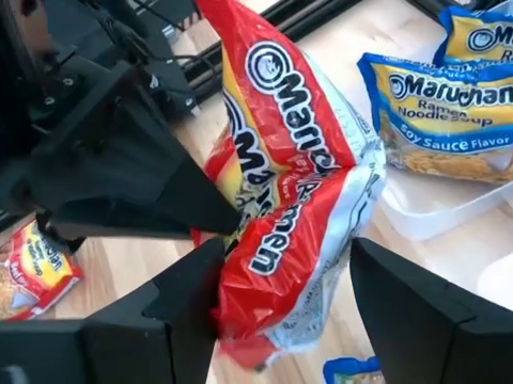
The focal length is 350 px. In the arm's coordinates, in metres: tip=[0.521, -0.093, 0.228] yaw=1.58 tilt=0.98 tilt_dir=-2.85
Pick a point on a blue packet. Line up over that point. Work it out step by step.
Blue packet: pixel (346, 369)
Where the gripper would land: (289, 254)
Error right in the image: about -0.019 m (as if seen from straight overhead; perspective puts the point's pixel right of the landing spot)
Error up in the image: about -0.014 m
Image right, in the arm's axes = (cos(yaw), sin(yaw)) = (cos(1.58), sin(1.58)) = (-0.009, 1.000)
Image up, in the arm's axes = (-sin(yaw), cos(yaw)) = (-1.000, -0.009)
Move = error right * image right + error up * image up = -0.019 * (-0.009, 1.000) + (-0.014) * (-1.000, -0.009) = (0.014, -0.019) m
New position = tip + move = (0.521, -0.093) + (0.014, -0.019) = (0.535, -0.112) m
Length of the move = sqrt(0.014^2 + (-0.019)^2) = 0.024 m
Already lined up (within 0.02 m)? 0.024 >= 0.02, so no
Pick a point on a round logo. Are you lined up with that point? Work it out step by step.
Round logo: pixel (268, 60)
Where the gripper would land: (289, 254)
Error right in the image: about 0.005 m (as if seen from straight overhead; perspective puts the point's pixel left of the landing spot)
Error up in the image: about 0.051 m
Image right, in the arm's axes = (cos(yaw), sin(yaw)) = (cos(1.58), sin(1.58)) = (-0.009, 1.000)
Image up, in the arm's axes = (-sin(yaw), cos(yaw)) = (-1.000, -0.009)
Move = error right * image right + error up * image up = 0.005 * (-0.009, 1.000) + 0.051 * (-1.000, -0.009) = (-0.051, 0.005) m
New position = tip + move = (0.521, -0.093) + (-0.051, 0.005) = (0.470, -0.088) m
Length of the move = sqrt((-0.051)^2 + 0.005^2) = 0.051 m
Lined up (within 0.02 m)? 0.051 >= 0.02, so no
